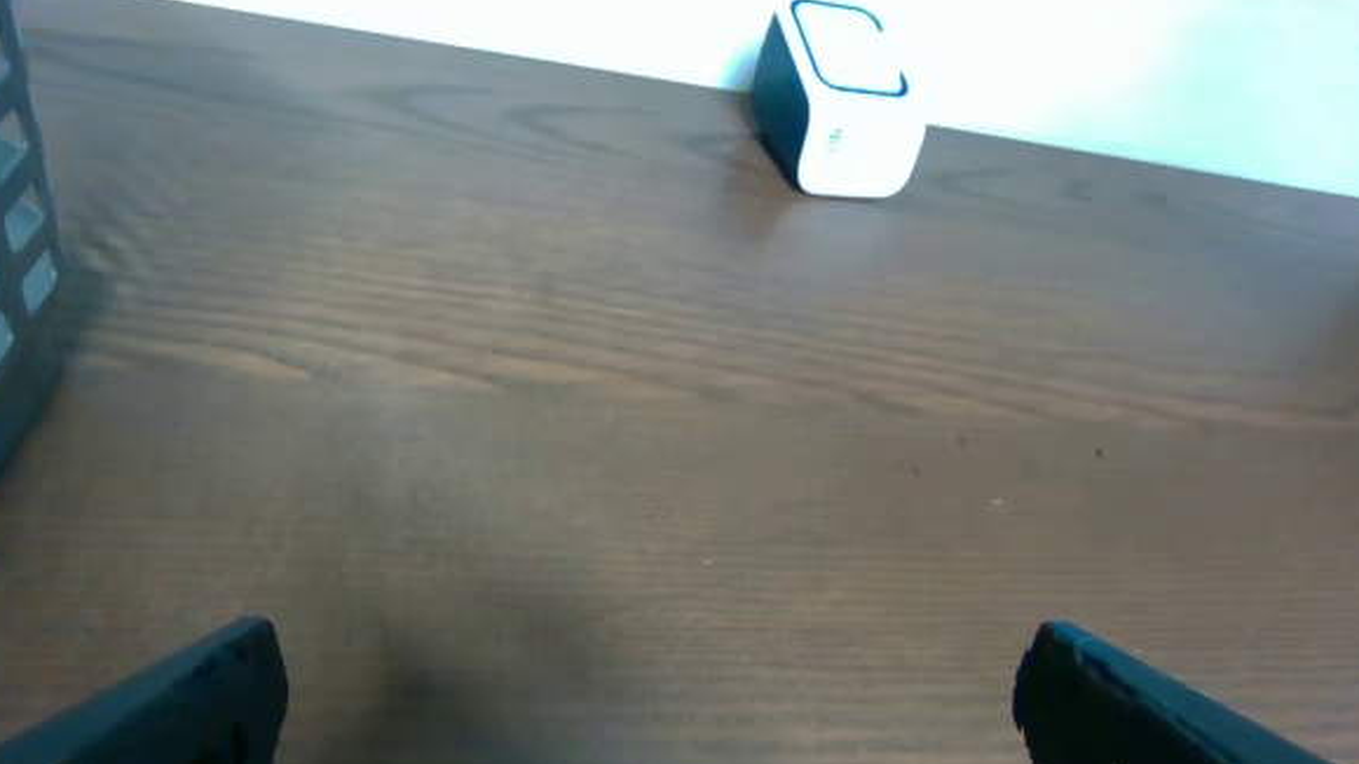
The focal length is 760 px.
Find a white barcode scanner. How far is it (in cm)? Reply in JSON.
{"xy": [832, 90], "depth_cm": 46.9}
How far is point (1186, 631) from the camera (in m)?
0.307
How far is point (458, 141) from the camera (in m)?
0.455
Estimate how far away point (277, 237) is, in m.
0.358
